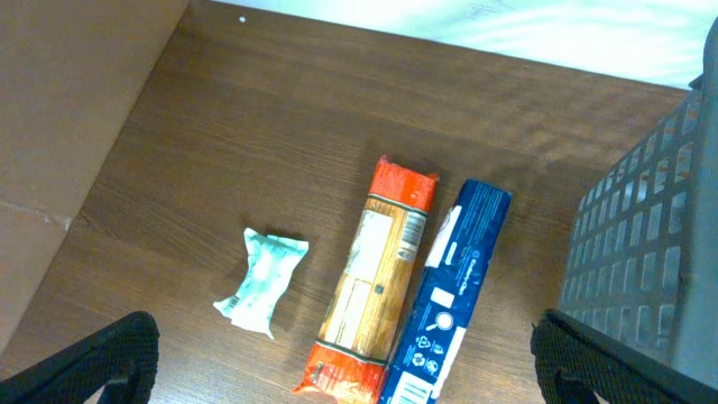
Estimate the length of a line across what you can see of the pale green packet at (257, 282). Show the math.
Real size ≈ 11.4 cm
Edges: (241, 326), (276, 236)
Size in pixels = √((276 − 241)² + (326 − 236)²) = 97 px
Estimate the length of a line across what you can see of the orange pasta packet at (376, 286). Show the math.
Real size ≈ 7.6 cm
Edges: (342, 274), (403, 297)
Size in pixels = √((403 − 342)² + (297 − 274)²) = 65 px
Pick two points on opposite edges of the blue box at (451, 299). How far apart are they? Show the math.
Real size ≈ 5.8 cm
Edges: (419, 288), (473, 308)
Size in pixels = √((473 − 419)² + (308 − 288)²) = 58 px
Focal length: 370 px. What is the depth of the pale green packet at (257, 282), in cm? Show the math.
Distance = focal length × real size / size in pixels = 370 × 11.4 / 97 = 43.5 cm
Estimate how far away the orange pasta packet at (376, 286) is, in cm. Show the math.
Distance = focal length × real size / size in pixels = 370 × 7.6 / 65 = 43.3 cm
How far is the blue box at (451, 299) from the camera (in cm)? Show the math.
Distance = focal length × real size / size in pixels = 370 × 5.8 / 58 = 37.0 cm
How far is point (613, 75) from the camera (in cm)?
50.7
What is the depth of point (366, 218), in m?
0.44
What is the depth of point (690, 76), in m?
0.47
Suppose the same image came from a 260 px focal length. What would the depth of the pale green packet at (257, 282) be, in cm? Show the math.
Distance = focal length × real size / size in pixels = 260 × 11.4 / 97 = 30.6 cm
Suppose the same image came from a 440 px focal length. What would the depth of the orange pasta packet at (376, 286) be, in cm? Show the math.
Distance = focal length × real size / size in pixels = 440 × 7.6 / 65 = 51.4 cm
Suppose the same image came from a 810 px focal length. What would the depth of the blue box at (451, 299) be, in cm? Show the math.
Distance = focal length × real size / size in pixels = 810 × 5.8 / 58 = 81.0 cm
